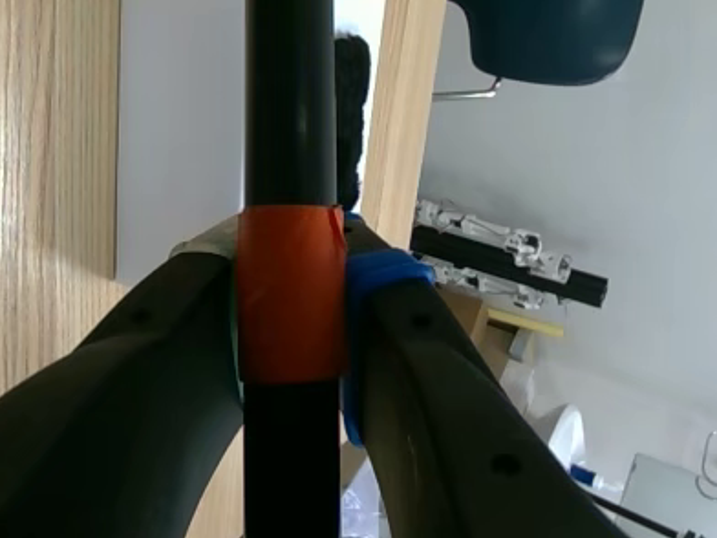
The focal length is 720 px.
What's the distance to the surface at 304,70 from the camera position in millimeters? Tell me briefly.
Somewhere near 105mm.
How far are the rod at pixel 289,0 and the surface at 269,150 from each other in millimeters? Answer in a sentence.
I'd say 23mm.
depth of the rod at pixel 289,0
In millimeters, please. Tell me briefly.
Approximately 104mm.
